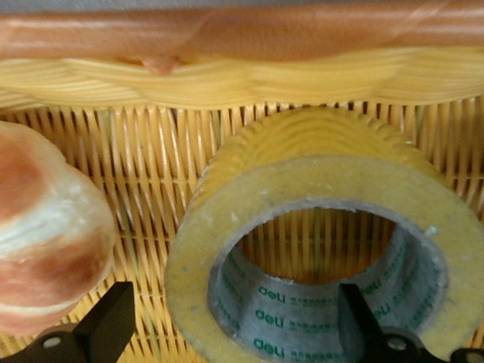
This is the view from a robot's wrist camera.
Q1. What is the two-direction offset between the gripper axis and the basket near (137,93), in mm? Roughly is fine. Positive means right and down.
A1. [-33, -91]

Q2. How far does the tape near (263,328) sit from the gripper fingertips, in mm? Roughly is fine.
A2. 16

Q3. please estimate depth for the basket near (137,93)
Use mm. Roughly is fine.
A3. 131

